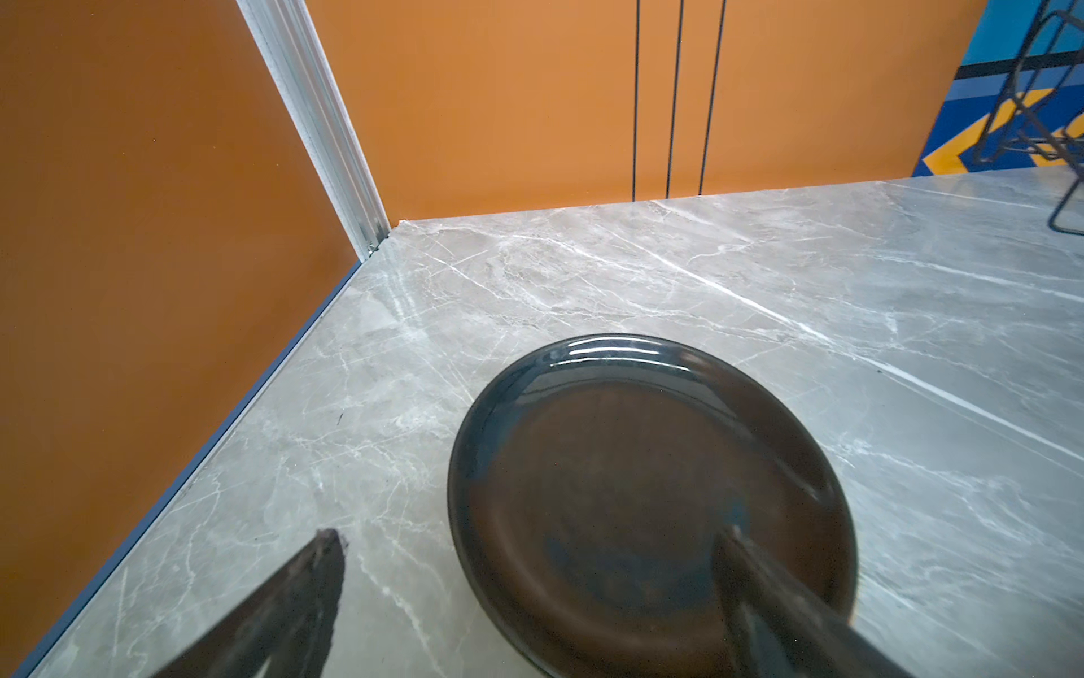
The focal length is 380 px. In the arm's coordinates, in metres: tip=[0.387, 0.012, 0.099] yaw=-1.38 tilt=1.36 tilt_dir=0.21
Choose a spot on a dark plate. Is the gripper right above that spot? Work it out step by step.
Dark plate: pixel (617, 469)
Spot straight below the gripper: (542, 613)
Gap right in the image ≈ 0.034 m
Gap up in the image ≈ 0.054 m
Image right, in the arm's axes = (cos(yaw), sin(yaw)) = (cos(-1.38), sin(-1.38)) = (0.190, -0.982)
Image up, in the arm's axes = (-sin(yaw), cos(yaw)) = (0.982, 0.190)
Move = gap right × image right + gap up × image up = 0.034 × (0.190, -0.982) + 0.054 × (0.982, 0.190) = (0.059, -0.023) m
New position = tip + move = (0.387, 0.012) + (0.059, -0.023) = (0.446, -0.011) m
Length of the move = √(0.059² + (-0.023)²) = 0.063 m
Lined up (within 0.02 m)? 0.063 ≥ 0.02, so no
